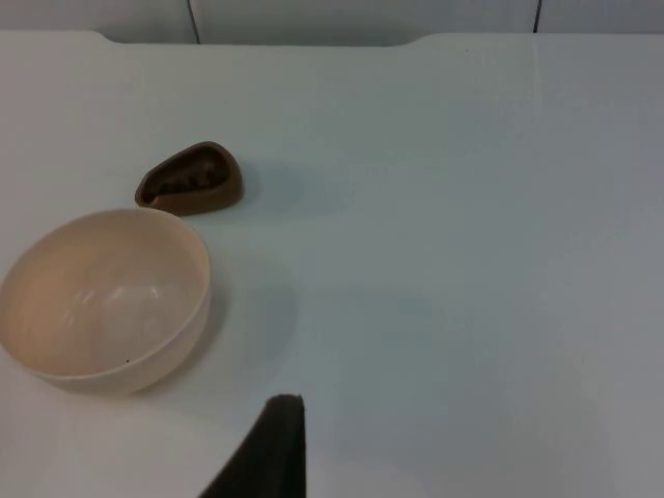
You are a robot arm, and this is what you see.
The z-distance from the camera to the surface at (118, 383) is 394 mm.
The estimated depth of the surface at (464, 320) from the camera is 464 mm.
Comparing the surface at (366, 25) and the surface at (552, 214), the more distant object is the surface at (366, 25).
